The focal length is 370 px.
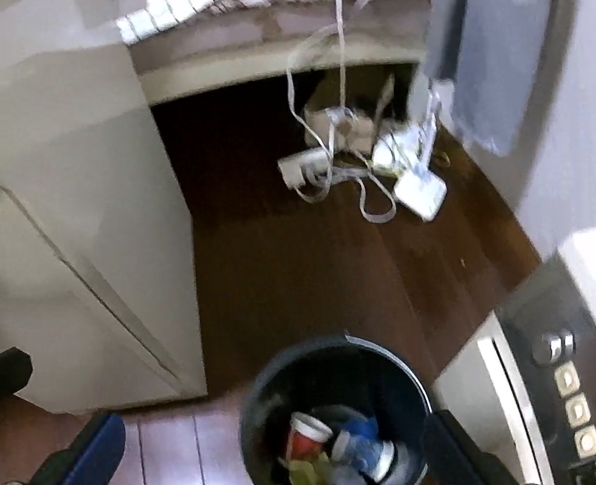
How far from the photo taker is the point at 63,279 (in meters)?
0.281

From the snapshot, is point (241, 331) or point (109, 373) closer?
point (109, 373)

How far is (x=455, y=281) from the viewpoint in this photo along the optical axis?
754 mm

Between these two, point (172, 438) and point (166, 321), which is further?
point (172, 438)

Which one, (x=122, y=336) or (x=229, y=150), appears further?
(x=229, y=150)

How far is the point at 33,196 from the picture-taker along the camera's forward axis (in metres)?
0.229

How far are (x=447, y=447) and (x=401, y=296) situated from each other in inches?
26.83

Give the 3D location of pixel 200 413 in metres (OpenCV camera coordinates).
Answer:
(-0.178, 0.309, 0.610)

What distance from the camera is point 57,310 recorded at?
0.308 meters

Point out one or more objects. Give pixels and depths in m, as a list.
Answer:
- dark button panel (571, 411): 0.253 m
- cream cabinet (38, 230): 0.238 m
- blue-and-white cup (368, 451): 0.483 m
- red paper cup (303, 436): 0.496 m
- router (420, 194): 0.864 m

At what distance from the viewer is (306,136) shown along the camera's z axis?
3.315ft

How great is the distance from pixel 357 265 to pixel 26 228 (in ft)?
2.161

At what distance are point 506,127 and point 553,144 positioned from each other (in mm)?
170

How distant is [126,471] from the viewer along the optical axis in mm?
537

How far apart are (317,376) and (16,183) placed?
44.8cm

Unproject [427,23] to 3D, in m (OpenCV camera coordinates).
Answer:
(0.337, -0.578, 0.799)

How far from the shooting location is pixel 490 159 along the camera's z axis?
31.92 inches

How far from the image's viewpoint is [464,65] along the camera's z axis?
557 mm
